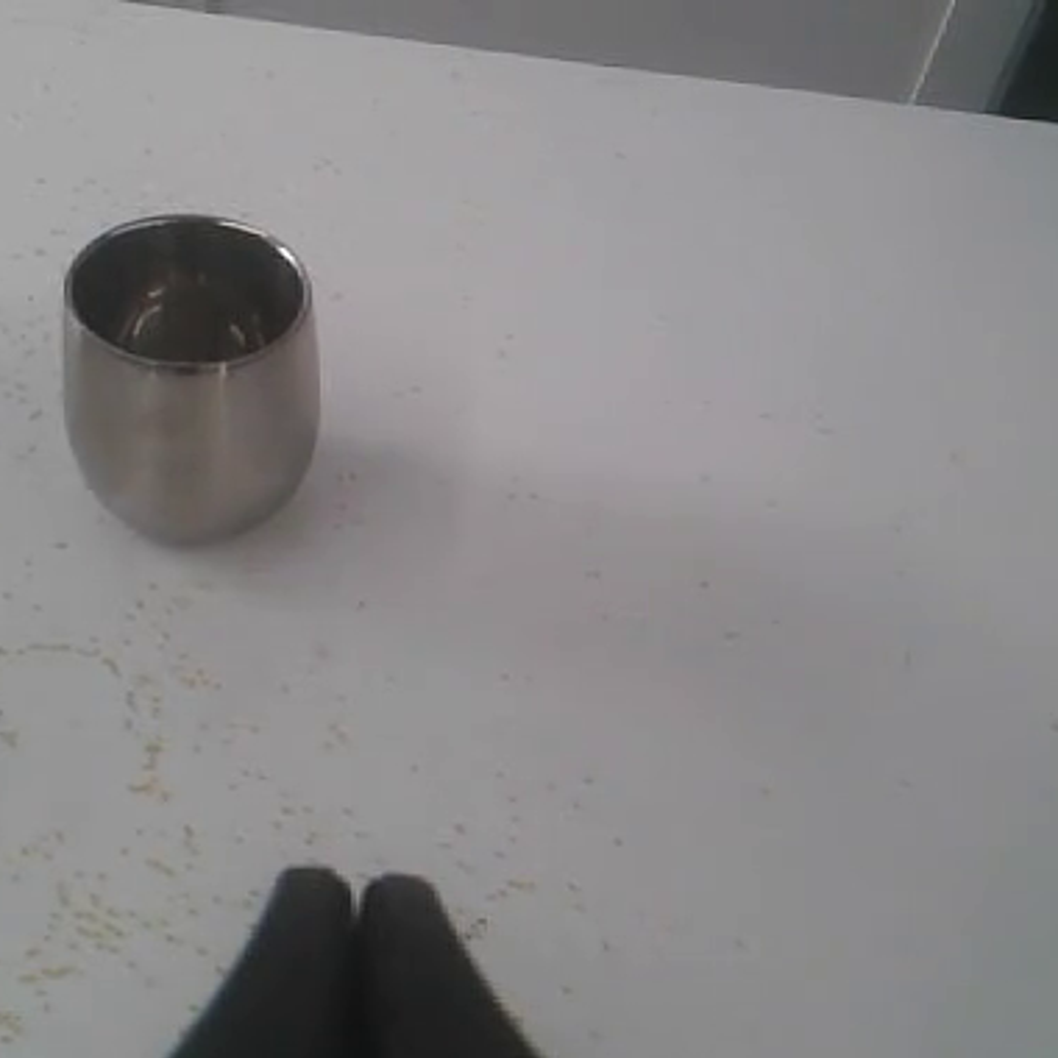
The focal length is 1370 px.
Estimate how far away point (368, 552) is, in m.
0.42
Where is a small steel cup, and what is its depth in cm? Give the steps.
Location: (187, 321)
Opposite edges: (192, 215), (192, 541)
Size in the image = 541 − 215 = 326 px
Actual size ≈ 9.3 cm
Distance = focal length × actual size / size in the image = 1370 × 9.3 / 326 = 39.1 cm
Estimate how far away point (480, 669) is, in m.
0.39
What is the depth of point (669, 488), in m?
0.44
